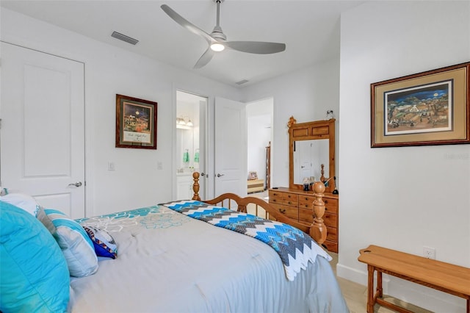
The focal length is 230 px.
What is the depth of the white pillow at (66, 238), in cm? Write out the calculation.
Endpoints: (54, 209), (84, 276)
True size ~ 31.1 cm
Size in pixels = sqrt((84 - 54)**2 + (276 - 209)**2) = 73 px
Distance from the camera = focal length * true size / size in pixels = 230 * 31.1 / 73 = 98.0 cm
